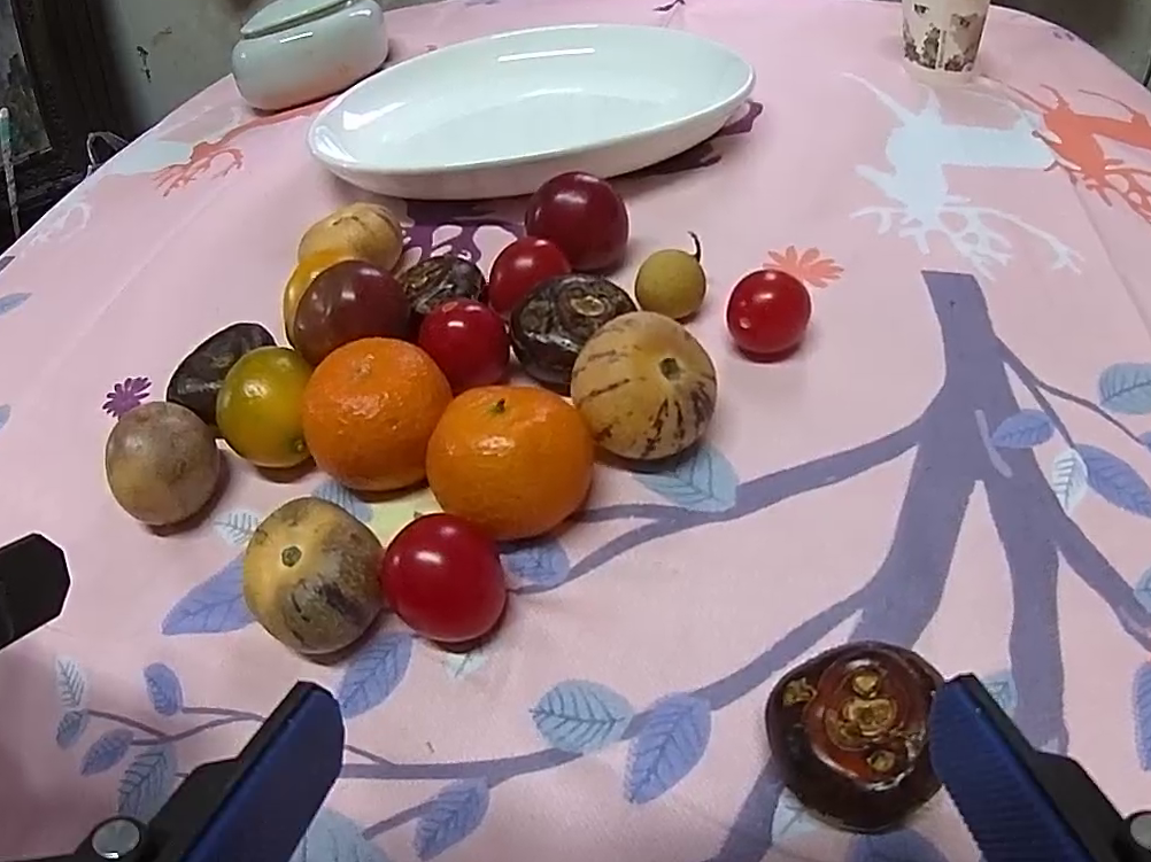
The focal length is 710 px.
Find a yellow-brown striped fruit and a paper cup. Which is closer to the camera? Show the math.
Yellow-brown striped fruit: at (644, 379), depth ≈ 18.9 cm
Paper cup: at (944, 1), depth ≈ 36.7 cm
Comparison: 18.9 < 36.7
Closer to the camera: yellow-brown striped fruit
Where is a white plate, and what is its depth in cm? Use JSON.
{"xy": [478, 121], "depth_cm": 38.3}
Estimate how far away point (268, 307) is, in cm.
28.3
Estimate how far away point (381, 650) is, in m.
0.174
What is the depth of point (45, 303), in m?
0.309
